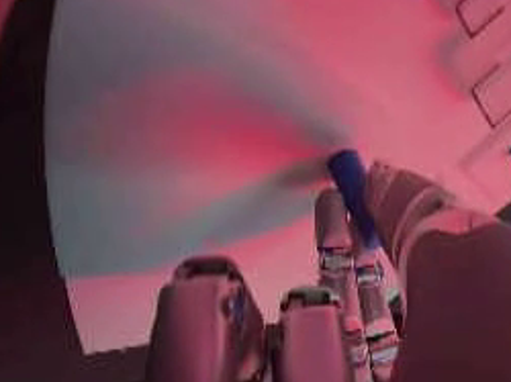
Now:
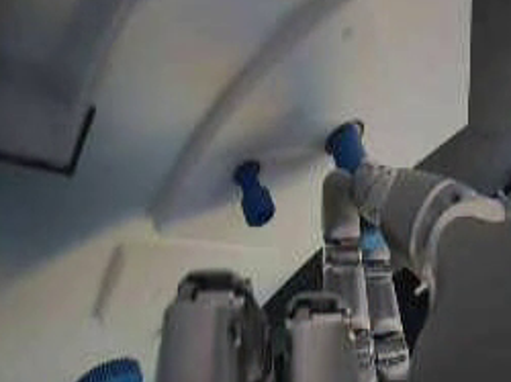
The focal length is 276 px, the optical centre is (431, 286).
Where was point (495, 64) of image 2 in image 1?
out of view
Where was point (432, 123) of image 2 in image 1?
out of view
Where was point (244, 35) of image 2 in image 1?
out of view
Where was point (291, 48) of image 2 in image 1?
out of view
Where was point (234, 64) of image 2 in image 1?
out of view
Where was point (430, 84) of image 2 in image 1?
out of view
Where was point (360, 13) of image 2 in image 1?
out of view
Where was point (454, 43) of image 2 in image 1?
out of view
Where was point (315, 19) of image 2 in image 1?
out of view
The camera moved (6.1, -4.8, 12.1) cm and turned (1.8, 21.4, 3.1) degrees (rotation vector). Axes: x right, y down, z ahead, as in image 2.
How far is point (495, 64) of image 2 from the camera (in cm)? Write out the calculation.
Same point in image 1: out of view, so can't triangulate
Depth by eye ~ 16.7 cm
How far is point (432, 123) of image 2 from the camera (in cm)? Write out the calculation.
Same point in image 1: out of view, so can't triangulate
Depth by eye ~ 18.4 cm
